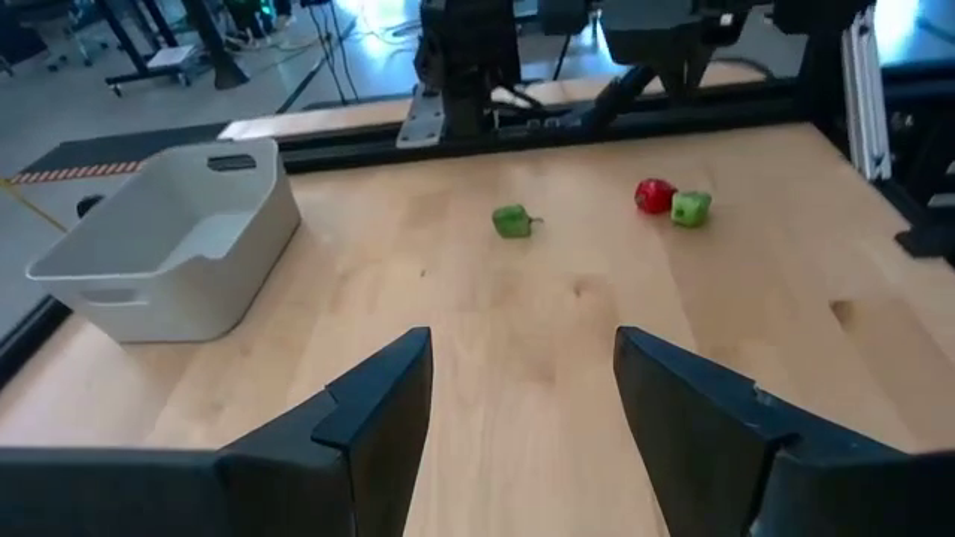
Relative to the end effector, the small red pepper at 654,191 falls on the right.
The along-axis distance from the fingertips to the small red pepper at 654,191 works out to 321 mm.
